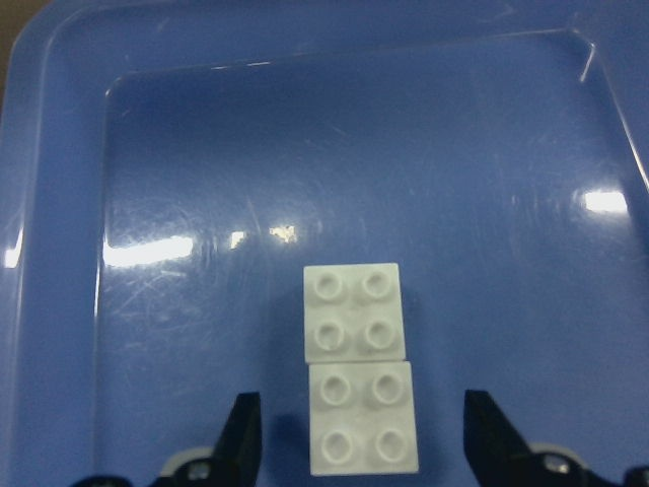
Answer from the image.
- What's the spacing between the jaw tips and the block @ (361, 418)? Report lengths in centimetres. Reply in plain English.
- The straight-line distance between the gripper tips and the block @ (361, 418) is 1.2 cm.
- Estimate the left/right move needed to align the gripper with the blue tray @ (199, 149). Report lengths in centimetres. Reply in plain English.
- To line the gripper up with the blue tray, it needs to move 6.6 cm left.
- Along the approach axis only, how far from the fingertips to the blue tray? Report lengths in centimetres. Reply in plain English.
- Along where the gripper points, the separation between its tips and the blue tray is 5.0 cm.
